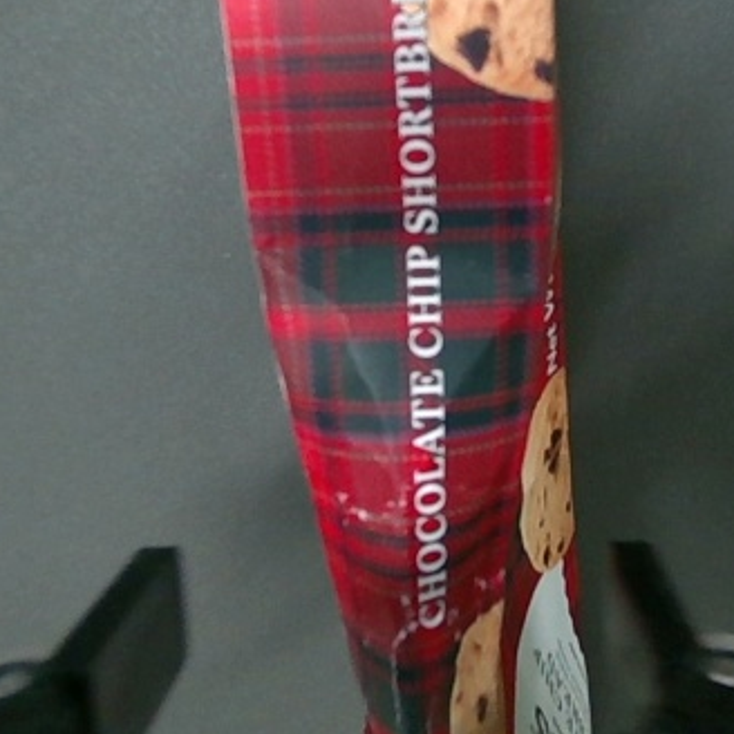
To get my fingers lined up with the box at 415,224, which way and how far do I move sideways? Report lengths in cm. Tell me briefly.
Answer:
Around 0.7 centimetres to the right.
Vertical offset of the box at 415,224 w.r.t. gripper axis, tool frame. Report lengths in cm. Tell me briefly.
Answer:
Estimate: 6.7 centimetres up.
